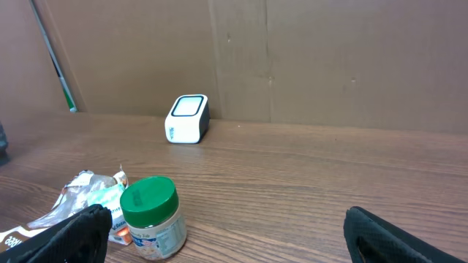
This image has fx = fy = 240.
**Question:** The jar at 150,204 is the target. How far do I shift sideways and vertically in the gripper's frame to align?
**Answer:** 9.2 cm left / 11.4 cm down

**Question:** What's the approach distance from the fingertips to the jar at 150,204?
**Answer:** 13.3 cm

